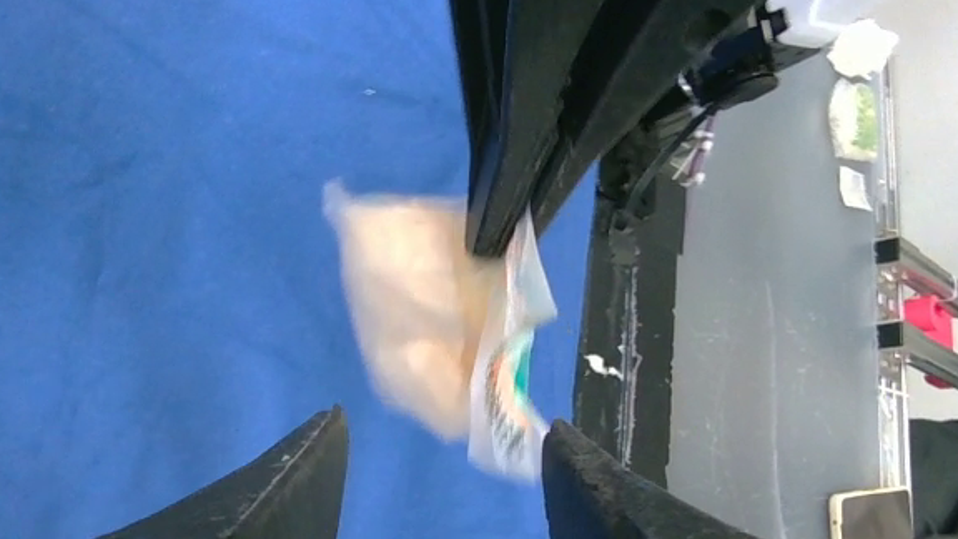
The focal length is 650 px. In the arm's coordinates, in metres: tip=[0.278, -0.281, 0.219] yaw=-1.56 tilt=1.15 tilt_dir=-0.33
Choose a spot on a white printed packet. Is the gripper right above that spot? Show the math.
White printed packet: pixel (448, 320)
Going straight down, the gripper lands at: (199, 447)
Gap right in the image ~ 0.023 m
Gap up in the image ~ 0.035 m
Image right, in the arm's axes = (cos(yaw), sin(yaw)) = (cos(-1.56), sin(-1.56)) = (0.011, -1.000)
Image up, in the arm's axes = (-sin(yaw), cos(yaw)) = (1.000, 0.011)
Move = gap right * image right + gap up * image up = 0.023 * (0.011, -1.000) + 0.035 * (1.000, 0.011) = (0.035, -0.023) m
New position = tip + move = (0.278, -0.281) + (0.035, -0.023) = (0.313, -0.304) m
Length of the move = sqrt(0.035**2 + (-0.023)**2) = 0.042 m
Lined up (within 0.02 m)? 0.042 >= 0.02, so no
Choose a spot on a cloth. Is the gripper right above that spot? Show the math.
Cloth: pixel (148, 112)
Going straight down, the gripper lands at: (199, 447)
Gap right in the image ~ -0.035 m
Gap up in the image ~ 0.157 m
Image right, in the arm's axes = (cos(yaw), sin(yaw)) = (cos(-1.56), sin(-1.56)) = (0.011, -1.000)
Image up, in the arm's axes = (-sin(yaw), cos(yaw)) = (1.000, 0.011)
Move = gap right * image right + gap up * image up = -0.035 * (0.011, -1.000) + 0.157 * (1.000, 0.011) = (0.157, 0.037) m
New position = tip + move = (0.278, -0.281) + (0.157, 0.037) = (0.435, -0.244) m
Length of the move = sqrt(0.157**2 + 0.037**2) = 0.161 m
Lined up (within 0.02 m)? 0.161 >= 0.02, so no
